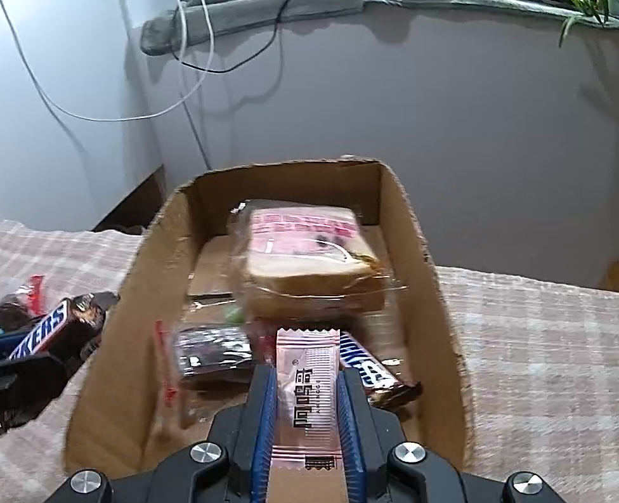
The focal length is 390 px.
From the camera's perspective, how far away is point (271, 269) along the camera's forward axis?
0.21 meters

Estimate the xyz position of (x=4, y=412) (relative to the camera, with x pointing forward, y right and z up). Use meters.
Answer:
(0.102, -0.113, -0.057)

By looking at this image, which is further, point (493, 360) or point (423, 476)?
point (493, 360)

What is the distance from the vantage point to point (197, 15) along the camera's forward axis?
56.2 centimetres

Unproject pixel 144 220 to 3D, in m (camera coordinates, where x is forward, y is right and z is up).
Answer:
(0.835, -0.374, 0.075)

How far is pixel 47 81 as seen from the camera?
0.47 meters

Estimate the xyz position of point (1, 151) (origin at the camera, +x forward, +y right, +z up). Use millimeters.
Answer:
(421, -441, 154)

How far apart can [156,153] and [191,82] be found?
0.19 m

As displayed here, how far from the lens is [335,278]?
0.690 ft

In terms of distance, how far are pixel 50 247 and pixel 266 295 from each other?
0.30 metres

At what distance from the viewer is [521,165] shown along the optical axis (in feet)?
1.85

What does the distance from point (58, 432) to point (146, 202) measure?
0.70 metres

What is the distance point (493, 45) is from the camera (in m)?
0.47

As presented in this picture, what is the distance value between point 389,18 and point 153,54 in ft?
1.39

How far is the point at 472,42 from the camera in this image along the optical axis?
47.7cm

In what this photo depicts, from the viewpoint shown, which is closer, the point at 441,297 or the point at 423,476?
the point at 423,476

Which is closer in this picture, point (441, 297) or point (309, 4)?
point (441, 297)

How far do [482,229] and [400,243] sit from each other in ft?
1.57

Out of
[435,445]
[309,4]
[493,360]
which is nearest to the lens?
[435,445]

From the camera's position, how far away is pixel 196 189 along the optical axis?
0.30 m

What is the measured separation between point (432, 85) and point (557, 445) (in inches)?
20.56

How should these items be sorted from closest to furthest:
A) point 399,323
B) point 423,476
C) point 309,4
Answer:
point 423,476 → point 399,323 → point 309,4

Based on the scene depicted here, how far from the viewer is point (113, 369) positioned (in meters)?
0.18
